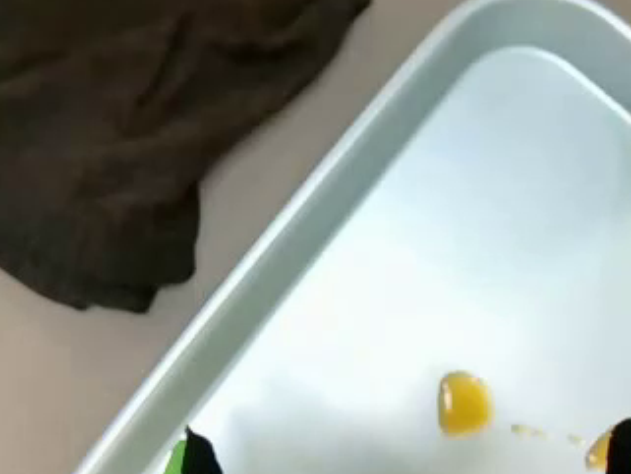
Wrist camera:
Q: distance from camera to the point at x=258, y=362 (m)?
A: Approximately 0.242 m.
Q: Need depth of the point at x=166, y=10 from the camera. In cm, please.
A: Maybe 25.3 cm.
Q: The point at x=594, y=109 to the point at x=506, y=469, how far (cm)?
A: Approximately 14.2 cm.
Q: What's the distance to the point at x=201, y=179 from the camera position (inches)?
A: Its depth is about 9.9 in.
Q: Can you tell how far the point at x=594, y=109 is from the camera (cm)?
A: I'd say 26.5 cm.
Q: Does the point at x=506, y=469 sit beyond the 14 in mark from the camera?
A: nope
